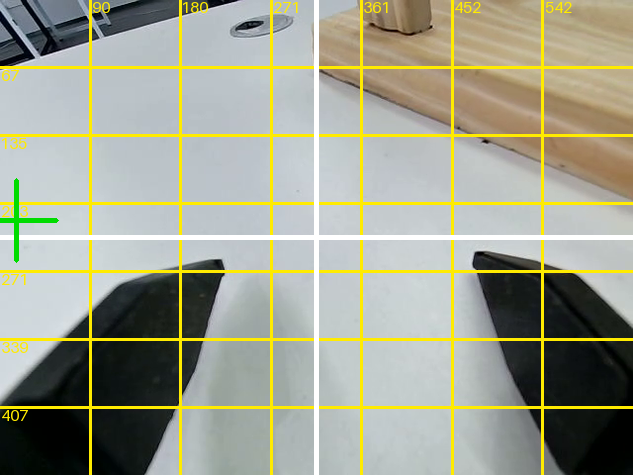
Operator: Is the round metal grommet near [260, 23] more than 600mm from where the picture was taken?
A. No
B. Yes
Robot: A.
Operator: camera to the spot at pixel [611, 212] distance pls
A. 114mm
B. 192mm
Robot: A.
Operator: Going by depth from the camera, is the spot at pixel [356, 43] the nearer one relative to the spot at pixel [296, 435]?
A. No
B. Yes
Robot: A.
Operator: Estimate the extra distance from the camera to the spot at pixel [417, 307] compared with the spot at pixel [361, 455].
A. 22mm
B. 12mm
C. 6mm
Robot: A.
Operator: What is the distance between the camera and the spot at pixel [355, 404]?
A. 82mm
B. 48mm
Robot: A.
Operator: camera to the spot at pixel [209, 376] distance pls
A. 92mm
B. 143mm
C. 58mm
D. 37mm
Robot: A.
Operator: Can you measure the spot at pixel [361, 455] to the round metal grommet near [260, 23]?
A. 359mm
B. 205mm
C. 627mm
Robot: A.
